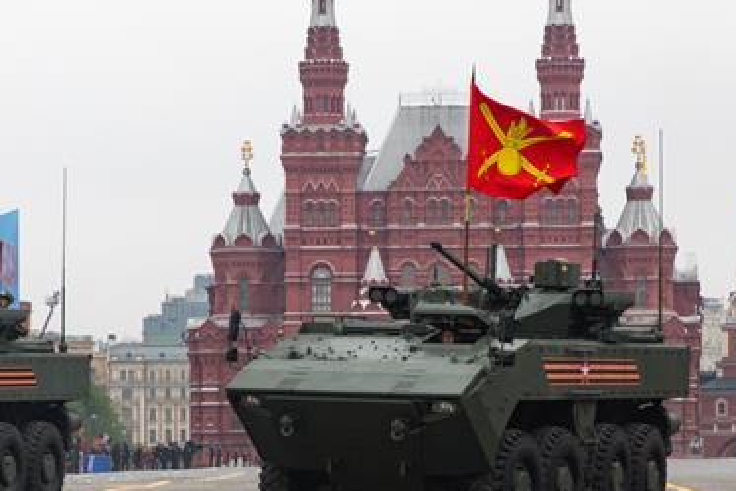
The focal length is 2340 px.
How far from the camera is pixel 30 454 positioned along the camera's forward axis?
2642cm

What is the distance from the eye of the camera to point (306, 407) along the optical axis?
19.7 metres

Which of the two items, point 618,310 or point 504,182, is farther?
point 504,182

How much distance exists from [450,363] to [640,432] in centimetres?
372

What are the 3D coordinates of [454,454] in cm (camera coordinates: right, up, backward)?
(73, -175, -1947)

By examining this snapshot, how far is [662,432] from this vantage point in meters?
23.6

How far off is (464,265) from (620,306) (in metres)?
2.48

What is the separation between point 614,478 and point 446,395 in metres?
3.75

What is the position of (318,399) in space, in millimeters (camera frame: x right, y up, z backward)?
(-413, -1287, -19520)

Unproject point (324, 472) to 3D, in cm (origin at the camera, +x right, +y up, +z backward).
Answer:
(-38, -200, -2055)

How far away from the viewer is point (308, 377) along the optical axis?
65.3ft

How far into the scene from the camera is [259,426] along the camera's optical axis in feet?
66.0

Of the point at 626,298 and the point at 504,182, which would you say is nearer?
the point at 626,298

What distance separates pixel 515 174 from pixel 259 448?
8.48 meters

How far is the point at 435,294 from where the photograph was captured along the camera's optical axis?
21.7 meters

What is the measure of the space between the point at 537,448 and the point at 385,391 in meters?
1.98

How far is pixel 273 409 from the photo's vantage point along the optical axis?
1987 cm

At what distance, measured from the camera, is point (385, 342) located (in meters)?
20.6

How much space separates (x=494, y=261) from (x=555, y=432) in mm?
1961

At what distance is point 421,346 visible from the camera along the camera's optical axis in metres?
20.4

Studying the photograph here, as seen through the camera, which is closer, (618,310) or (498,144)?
(618,310)
